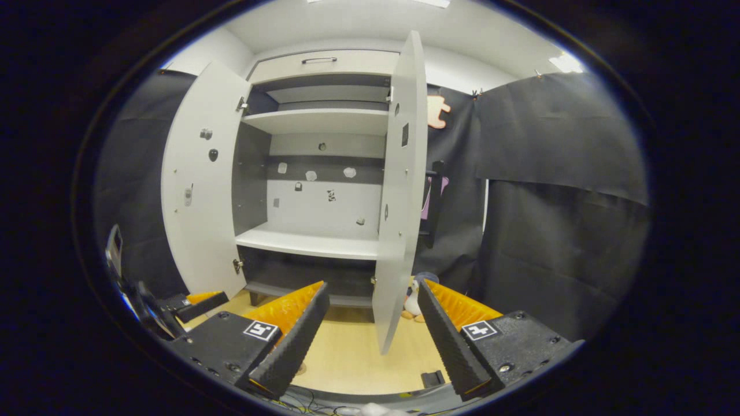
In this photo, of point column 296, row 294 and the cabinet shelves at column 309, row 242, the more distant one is the cabinet shelves at column 309, row 242.
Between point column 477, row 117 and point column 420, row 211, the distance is 1181 mm.
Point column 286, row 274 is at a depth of 681 mm.
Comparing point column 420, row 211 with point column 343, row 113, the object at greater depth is point column 343, row 113.
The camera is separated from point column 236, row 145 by 420 mm.
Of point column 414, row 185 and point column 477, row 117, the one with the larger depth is point column 477, row 117.
